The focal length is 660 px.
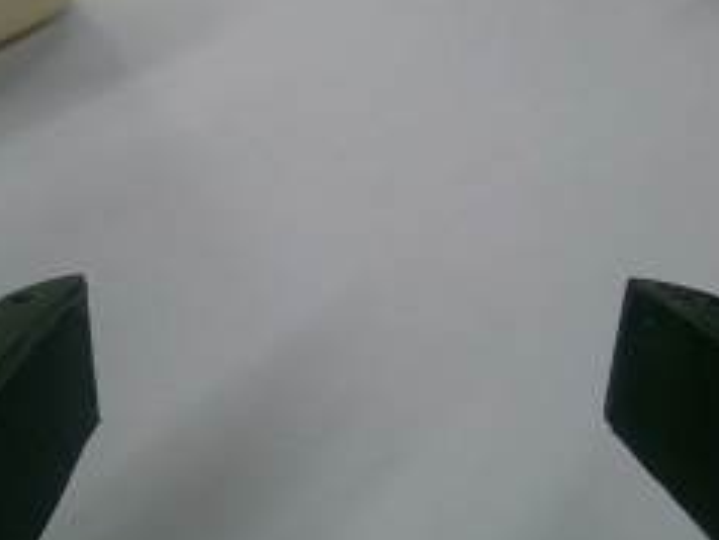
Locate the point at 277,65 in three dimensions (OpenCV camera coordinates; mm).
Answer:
(-29, -70, 227)

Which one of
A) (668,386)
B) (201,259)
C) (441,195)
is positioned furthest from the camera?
(441,195)

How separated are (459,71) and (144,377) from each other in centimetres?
16.2

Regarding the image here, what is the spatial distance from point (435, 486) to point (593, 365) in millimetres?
62

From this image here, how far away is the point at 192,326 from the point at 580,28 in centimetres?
20.9

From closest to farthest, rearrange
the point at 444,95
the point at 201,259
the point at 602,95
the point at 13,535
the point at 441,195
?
1. the point at 13,535
2. the point at 201,259
3. the point at 441,195
4. the point at 444,95
5. the point at 602,95

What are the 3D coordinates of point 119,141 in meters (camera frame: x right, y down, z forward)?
(-0.072, -0.038, 0.192)

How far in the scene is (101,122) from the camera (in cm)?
19.4

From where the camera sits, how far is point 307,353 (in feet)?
0.554

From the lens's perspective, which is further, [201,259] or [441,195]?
[441,195]

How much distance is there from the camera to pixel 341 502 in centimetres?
15.0

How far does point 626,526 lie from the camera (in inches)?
6.54

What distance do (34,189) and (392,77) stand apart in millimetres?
127

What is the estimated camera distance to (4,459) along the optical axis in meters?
0.067

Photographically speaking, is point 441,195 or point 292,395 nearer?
point 292,395

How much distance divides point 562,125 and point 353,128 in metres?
0.079

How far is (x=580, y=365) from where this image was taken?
0.190 metres

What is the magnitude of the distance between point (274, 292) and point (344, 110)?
77 mm

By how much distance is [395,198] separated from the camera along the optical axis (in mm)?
207

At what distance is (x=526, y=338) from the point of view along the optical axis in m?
0.190

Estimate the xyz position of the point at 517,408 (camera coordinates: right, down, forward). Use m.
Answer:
(0.041, 0.036, 0.177)

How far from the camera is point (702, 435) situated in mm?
87

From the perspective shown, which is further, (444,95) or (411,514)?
(444,95)
